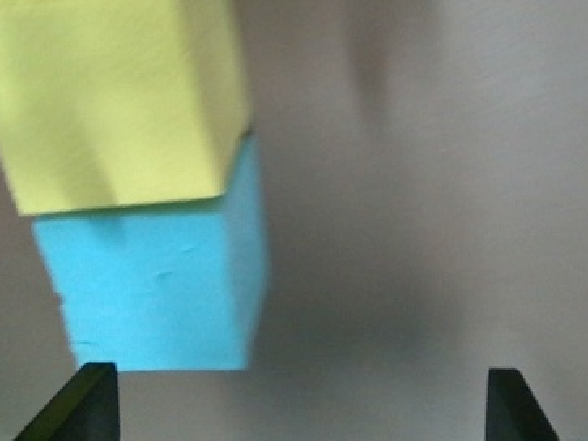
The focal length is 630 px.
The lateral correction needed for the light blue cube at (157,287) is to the left.
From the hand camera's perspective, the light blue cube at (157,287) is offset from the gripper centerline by 22 millimetres up.
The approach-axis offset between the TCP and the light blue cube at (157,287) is 28 millimetres.
